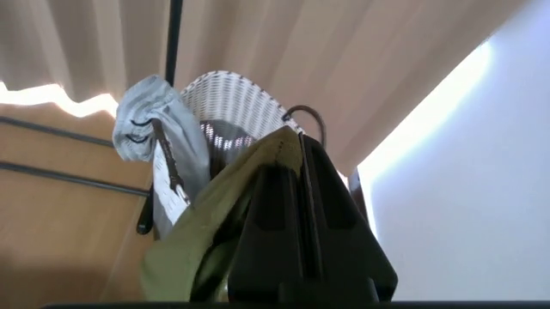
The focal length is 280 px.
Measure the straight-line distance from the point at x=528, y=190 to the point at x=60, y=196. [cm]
116.6
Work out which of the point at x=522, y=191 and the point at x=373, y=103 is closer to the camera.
point at x=522, y=191
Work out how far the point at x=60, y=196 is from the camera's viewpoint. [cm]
78.2
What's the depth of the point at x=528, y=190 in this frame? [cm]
59.4
